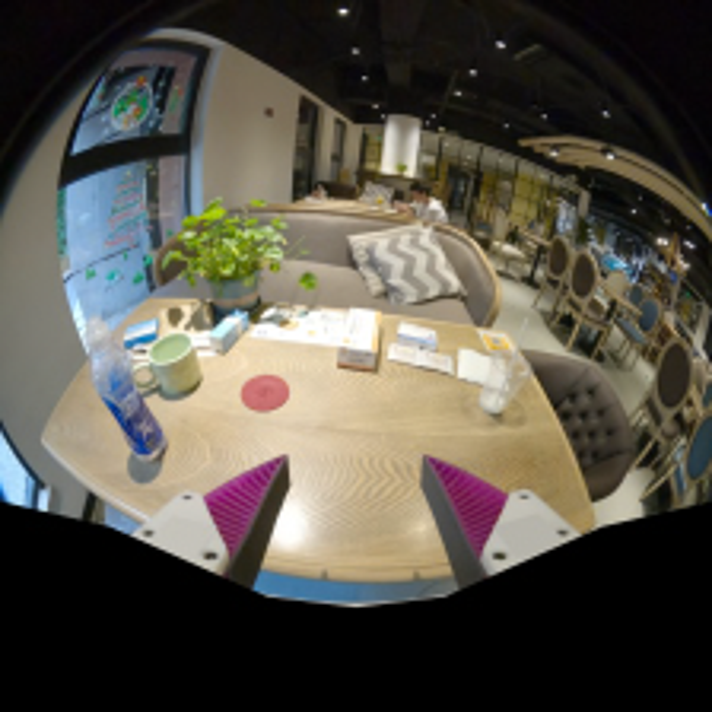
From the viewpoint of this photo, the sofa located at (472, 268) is 131.9 cm away.
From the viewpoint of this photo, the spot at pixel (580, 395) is 76.0 cm away.
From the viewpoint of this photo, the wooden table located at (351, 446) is 41.3 cm away.
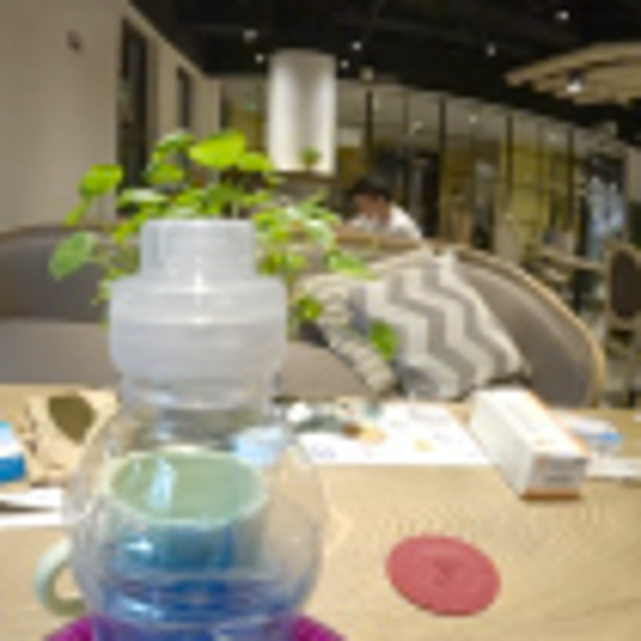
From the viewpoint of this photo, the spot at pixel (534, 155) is 646.9 cm away.
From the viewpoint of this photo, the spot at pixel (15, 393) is 56.2 cm away.
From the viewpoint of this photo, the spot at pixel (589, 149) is 649.3 cm away.
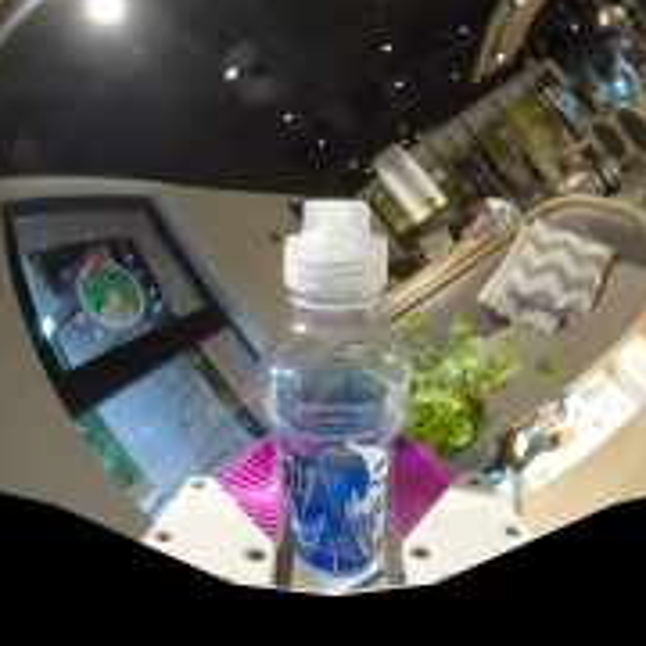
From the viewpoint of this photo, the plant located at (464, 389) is 39.9 cm away.
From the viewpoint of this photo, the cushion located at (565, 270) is 90.5 cm away.
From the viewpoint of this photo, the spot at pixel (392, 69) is 311.8 cm away.
